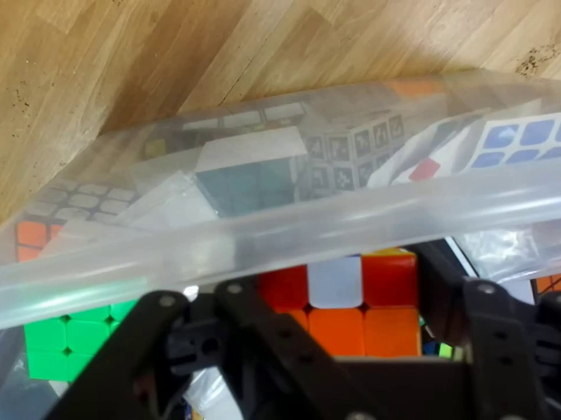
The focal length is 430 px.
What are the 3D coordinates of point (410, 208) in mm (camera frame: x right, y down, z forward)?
(36, 0, 122)

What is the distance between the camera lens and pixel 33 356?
0.598 feet

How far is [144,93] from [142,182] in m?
0.156

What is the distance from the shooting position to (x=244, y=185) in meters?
0.213

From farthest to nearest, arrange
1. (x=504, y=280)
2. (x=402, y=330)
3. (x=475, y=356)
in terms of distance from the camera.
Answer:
(x=504, y=280) > (x=402, y=330) > (x=475, y=356)

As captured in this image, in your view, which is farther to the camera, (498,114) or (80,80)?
(80,80)

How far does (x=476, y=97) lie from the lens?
28.3 cm

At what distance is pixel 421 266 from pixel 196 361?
0.279ft

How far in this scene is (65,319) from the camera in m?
0.178

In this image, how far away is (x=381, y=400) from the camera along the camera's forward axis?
0.280 feet

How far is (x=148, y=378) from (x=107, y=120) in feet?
1.050

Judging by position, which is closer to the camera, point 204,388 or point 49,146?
point 204,388

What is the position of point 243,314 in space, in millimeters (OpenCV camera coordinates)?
(-9, 26, 108)

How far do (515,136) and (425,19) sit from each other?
17.9 cm

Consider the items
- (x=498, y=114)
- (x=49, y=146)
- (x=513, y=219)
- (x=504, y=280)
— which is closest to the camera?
(x=513, y=219)

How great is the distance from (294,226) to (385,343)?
0.196 feet

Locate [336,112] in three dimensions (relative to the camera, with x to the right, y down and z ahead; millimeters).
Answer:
(38, -67, 296)

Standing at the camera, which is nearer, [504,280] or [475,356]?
[475,356]

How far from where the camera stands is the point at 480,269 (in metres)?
0.271

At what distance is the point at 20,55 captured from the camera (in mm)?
333

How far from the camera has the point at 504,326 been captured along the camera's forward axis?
0.101 meters

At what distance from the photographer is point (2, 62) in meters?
0.333

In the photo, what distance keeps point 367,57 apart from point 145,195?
243mm
